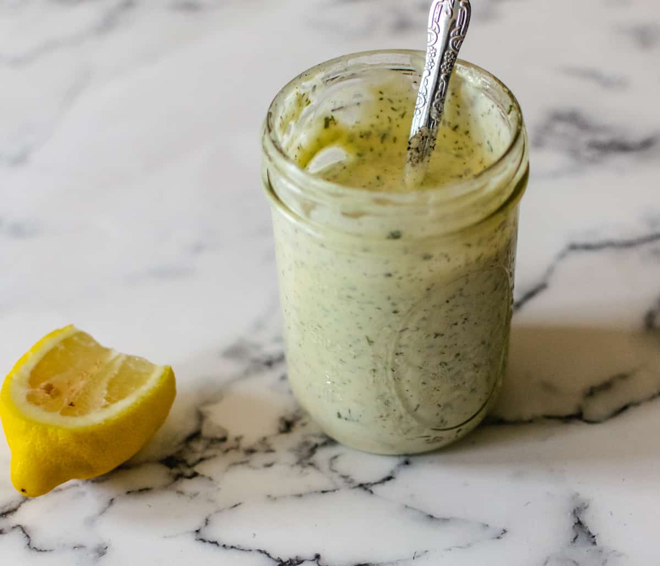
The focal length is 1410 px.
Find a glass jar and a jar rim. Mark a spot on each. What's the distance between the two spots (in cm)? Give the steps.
Glass jar: pixel (394, 274), depth ~ 43.8 cm
Jar rim: pixel (380, 195), depth ~ 42.2 cm
Difference in the image plane ~ 2.4 cm
Depth difference = 43.8 - 42.2 = 1.6 cm
Total distance = sqrt(difference in the image plane**2 + depth difference**2) = sqrt(2.4**2 + 1.6**2) = 2.9 cm
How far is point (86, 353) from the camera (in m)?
0.512
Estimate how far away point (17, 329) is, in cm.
55.2
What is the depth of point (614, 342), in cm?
53.3
